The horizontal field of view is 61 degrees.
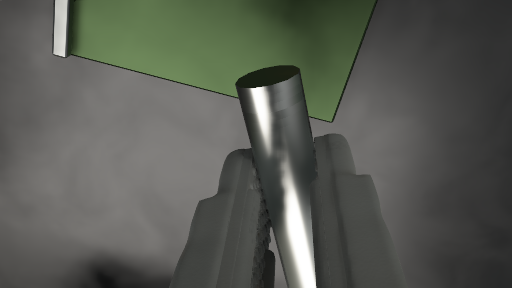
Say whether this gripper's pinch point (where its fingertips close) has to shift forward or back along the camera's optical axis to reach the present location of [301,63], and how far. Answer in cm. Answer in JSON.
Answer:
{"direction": "forward", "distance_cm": 11.9}

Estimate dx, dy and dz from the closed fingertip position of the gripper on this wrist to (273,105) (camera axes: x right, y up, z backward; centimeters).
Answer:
(-0.7, 2.2, 2.7)

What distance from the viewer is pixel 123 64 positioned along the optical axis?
28.0 cm

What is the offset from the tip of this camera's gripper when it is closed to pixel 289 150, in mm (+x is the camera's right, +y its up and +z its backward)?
(-2, 9, 21)

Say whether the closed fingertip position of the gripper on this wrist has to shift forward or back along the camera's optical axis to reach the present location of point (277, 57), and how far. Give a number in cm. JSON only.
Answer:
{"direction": "forward", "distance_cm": 11.8}

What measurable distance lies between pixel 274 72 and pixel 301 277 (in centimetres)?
7.2

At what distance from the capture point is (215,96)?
0.309m

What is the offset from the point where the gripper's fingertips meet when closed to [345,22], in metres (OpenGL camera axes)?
(0.041, 0.084, -0.106)

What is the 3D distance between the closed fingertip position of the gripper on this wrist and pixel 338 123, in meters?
0.168

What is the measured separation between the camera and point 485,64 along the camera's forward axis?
0.286 m

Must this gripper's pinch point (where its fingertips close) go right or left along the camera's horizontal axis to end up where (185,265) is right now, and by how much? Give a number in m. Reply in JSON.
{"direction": "left", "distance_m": 0.028}

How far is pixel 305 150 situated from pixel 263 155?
0.043 feet

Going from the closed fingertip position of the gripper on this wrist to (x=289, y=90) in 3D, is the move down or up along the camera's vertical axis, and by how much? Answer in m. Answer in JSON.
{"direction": "up", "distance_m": 0.027}

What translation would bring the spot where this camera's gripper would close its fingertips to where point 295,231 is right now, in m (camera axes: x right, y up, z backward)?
(0.001, -0.018, 0.008)

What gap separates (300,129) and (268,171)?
0.056 ft

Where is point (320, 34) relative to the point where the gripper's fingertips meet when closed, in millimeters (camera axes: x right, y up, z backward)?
(26, 77, -110)

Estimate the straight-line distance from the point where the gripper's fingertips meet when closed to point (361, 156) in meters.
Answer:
0.182

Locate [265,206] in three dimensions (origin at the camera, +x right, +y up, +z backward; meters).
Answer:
(0.003, -0.021, -0.147)

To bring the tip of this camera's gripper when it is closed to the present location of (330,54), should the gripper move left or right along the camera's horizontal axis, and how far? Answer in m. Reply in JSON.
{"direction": "right", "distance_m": 0.033}

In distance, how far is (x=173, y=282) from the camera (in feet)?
0.310
